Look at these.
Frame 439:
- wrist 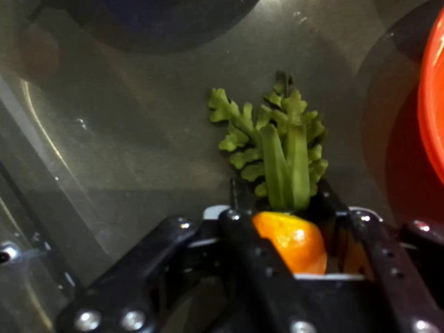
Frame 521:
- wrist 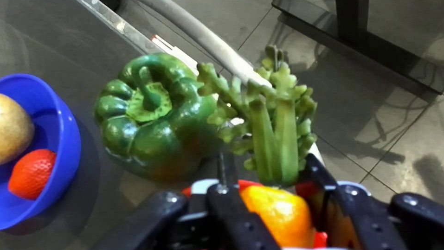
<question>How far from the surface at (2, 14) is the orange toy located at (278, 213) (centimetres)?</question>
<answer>42.4</answer>
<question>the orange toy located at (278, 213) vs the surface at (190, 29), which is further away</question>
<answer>surface at (190, 29)</answer>
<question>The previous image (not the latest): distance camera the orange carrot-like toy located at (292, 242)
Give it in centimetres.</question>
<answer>14.0</answer>
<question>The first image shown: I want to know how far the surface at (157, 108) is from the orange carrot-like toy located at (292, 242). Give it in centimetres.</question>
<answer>10.6</answer>
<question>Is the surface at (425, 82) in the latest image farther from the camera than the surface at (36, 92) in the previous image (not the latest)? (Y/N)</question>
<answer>Y</answer>
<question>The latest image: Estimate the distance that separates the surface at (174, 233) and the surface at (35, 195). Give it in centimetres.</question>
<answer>21.8</answer>
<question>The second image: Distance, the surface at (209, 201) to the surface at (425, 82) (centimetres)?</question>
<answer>107.4</answer>
